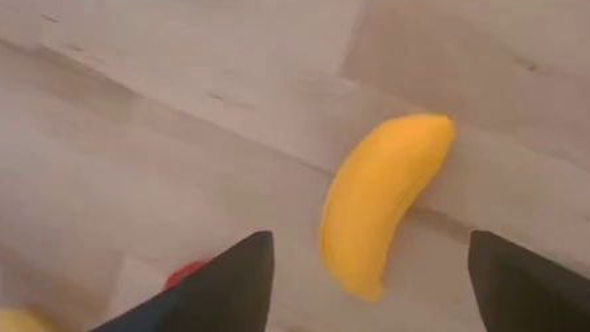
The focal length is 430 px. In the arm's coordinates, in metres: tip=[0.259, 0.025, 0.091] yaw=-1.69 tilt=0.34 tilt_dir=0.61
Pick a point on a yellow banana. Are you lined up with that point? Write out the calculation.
Yellow banana: at (391, 163)
Spot straight below the gripper: (404, 194)
Error right in the image ≈ -0.006 m
Error up in the image ≈ 0.013 m
Image right, in the arm's axes = (cos(yaw), sin(yaw)) = (cos(-1.69), sin(-1.69)) = (-0.119, -0.993)
Image up, in the arm's axes = (-sin(yaw), cos(yaw)) = (0.993, -0.119)
Move = error right * image right + error up * image up = -0.006 * (-0.119, -0.993) + 0.013 * (0.993, -0.119) = (0.014, 0.004) m
Target = tip + move = (0.259, 0.025) + (0.014, 0.004) = (0.273, 0.029) m
Length of the move = sqrt(0.014^2 + 0.004^2) = 0.015 m
Lined up (within 0.02 m)? 0.015 < 0.02, so yes
